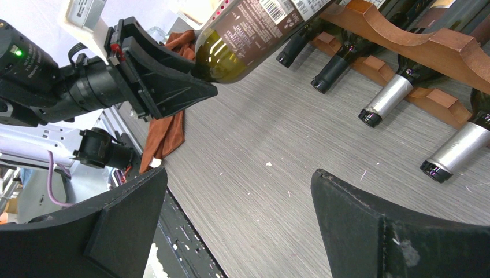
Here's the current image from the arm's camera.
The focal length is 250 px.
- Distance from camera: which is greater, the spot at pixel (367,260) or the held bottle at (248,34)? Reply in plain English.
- It would be the held bottle at (248,34).
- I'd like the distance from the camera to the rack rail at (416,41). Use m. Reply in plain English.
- I'd estimate 0.234 metres.
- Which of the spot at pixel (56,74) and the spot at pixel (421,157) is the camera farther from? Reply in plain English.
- the spot at pixel (421,157)
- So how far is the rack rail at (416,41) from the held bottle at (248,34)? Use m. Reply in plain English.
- Best guess: 0.162 metres.
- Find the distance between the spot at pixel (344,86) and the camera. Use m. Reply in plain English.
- It's about 0.403 metres away.
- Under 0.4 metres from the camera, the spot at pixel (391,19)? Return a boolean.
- True
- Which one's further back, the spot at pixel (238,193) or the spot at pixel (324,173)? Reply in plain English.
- The spot at pixel (238,193) is farther.
